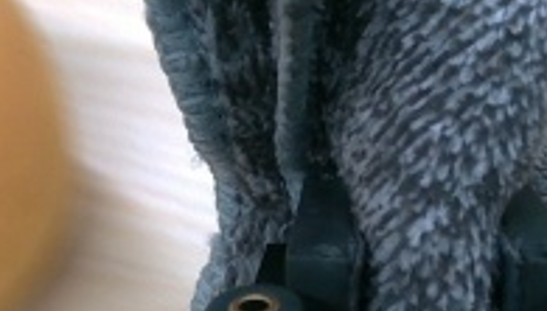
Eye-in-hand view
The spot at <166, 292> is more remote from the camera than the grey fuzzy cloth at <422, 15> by 13.3 cm.
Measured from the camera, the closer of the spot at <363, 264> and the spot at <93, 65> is the spot at <363, 264>.
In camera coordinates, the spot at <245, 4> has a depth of 8.7 cm.
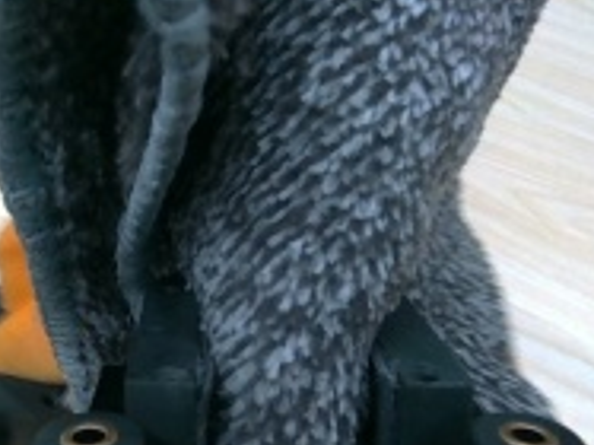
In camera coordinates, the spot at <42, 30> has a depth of 7.5 cm.
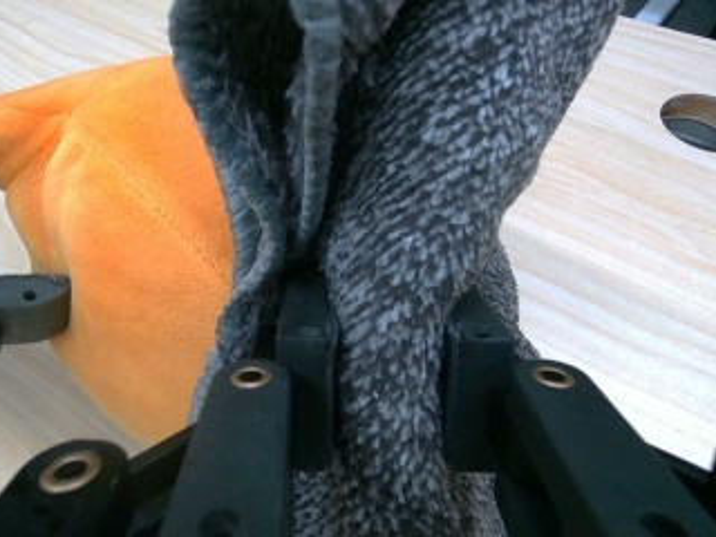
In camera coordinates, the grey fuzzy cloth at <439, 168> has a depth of 7.2 cm.
